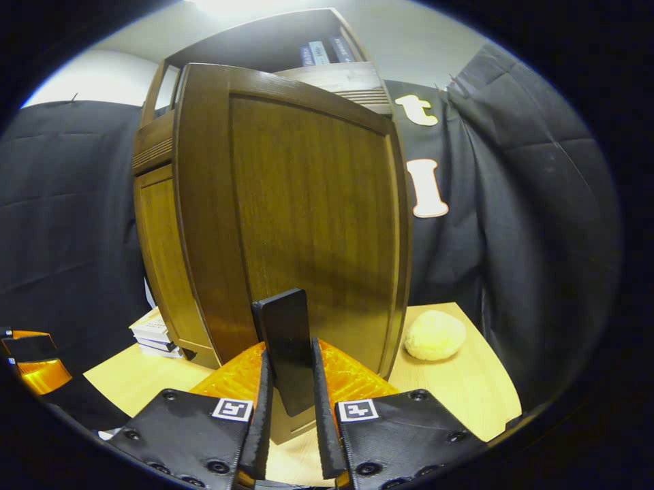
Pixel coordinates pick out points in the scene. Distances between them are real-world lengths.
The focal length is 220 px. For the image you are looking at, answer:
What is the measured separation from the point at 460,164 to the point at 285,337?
38.44 inches

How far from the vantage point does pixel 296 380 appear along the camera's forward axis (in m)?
0.120

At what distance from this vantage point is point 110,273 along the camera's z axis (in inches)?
27.32

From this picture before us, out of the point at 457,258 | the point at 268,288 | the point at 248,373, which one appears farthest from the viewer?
the point at 457,258

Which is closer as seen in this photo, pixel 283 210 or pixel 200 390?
pixel 200 390

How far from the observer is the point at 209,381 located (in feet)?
0.244

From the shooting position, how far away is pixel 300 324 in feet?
0.392

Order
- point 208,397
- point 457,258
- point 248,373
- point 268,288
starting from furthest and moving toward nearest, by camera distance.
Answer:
point 457,258
point 268,288
point 248,373
point 208,397

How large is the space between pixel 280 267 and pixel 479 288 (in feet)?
3.281

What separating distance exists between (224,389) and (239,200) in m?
0.112

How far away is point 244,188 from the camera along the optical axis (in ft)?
0.369

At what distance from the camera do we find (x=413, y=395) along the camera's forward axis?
0.065 metres

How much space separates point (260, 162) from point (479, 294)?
104.5 centimetres

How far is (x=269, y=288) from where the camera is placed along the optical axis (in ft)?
0.420

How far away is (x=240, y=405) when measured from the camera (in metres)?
0.058

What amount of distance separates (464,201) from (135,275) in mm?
1588

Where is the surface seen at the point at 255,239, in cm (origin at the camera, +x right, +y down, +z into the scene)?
(-4.1, -0.4, 12.0)

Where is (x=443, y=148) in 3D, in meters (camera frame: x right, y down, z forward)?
(0.511, -0.462, 0.751)

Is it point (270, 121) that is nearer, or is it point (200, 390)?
point (200, 390)

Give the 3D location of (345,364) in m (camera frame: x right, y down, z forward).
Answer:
(0.013, 0.075, 0.105)

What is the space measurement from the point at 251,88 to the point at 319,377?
0.197 metres

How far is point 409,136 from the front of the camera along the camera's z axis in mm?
782

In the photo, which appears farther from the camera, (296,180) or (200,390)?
(296,180)
